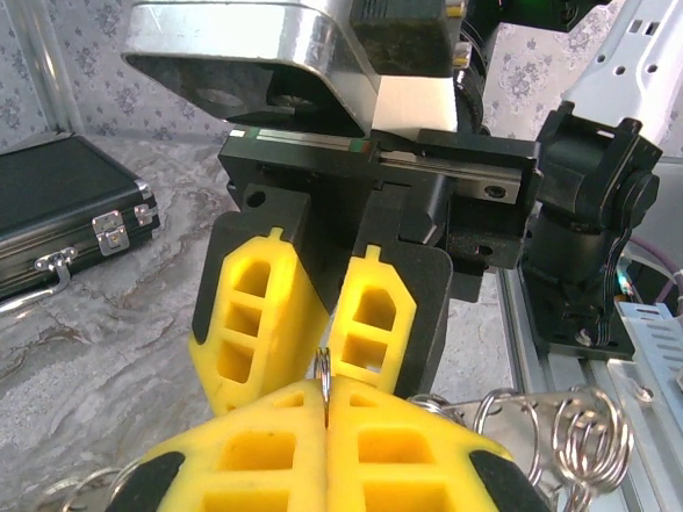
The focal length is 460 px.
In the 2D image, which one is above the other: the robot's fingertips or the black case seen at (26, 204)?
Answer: The black case seen at (26, 204)
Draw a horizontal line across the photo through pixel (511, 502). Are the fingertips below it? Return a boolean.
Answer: False
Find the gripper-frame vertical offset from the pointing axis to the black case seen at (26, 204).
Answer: Down 8.2 cm
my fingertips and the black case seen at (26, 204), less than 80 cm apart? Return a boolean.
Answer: True
